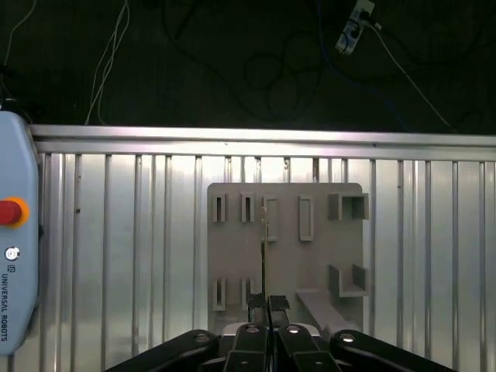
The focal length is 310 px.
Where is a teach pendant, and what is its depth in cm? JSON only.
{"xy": [12, 233], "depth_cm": 36.6}
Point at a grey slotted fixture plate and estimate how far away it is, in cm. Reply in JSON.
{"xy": [233, 260], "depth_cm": 40.3}
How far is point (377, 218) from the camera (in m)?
0.42
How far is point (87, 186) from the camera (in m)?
0.41
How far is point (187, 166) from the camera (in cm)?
41.3
